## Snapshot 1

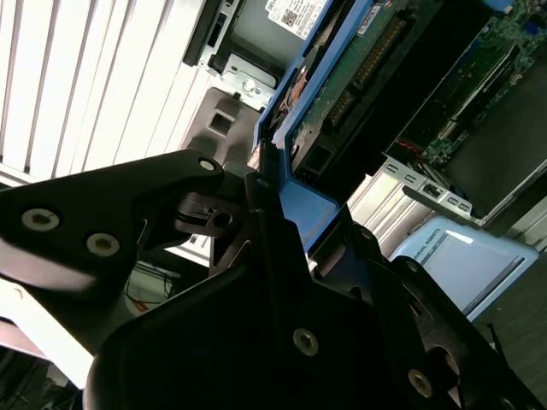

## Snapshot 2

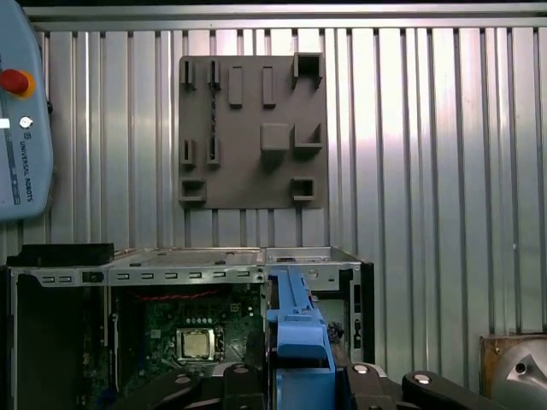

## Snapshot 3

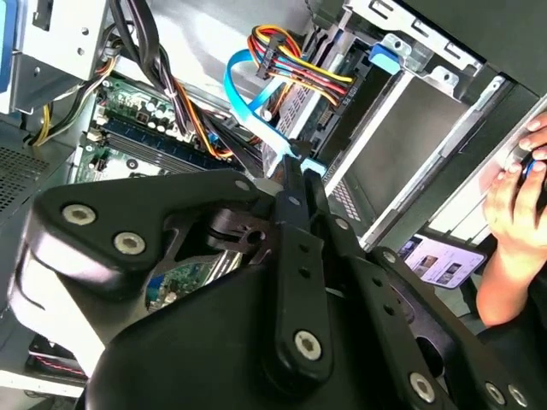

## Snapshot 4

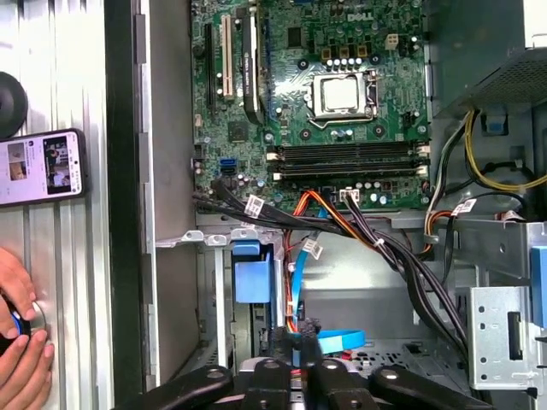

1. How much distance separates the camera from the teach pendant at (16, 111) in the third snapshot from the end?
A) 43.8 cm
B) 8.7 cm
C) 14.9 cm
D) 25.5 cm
A) 43.8 cm
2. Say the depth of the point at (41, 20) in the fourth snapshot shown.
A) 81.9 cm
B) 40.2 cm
B) 40.2 cm
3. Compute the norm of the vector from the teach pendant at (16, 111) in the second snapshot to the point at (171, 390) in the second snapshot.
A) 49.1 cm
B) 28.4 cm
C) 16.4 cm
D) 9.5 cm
A) 49.1 cm
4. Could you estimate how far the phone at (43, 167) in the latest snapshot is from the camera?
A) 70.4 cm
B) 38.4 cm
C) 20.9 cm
B) 38.4 cm
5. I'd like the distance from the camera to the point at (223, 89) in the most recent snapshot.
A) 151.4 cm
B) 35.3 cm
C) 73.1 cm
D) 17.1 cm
B) 35.3 cm
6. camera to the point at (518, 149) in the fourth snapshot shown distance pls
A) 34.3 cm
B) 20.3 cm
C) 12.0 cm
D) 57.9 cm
A) 34.3 cm
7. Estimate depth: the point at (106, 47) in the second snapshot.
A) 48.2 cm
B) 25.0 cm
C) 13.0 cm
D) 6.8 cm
A) 48.2 cm
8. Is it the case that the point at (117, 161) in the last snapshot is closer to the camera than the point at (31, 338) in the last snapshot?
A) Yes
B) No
A) Yes
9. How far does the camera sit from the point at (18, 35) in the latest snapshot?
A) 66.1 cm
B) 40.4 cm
B) 40.4 cm
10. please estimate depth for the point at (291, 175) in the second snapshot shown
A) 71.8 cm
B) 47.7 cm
B) 47.7 cm
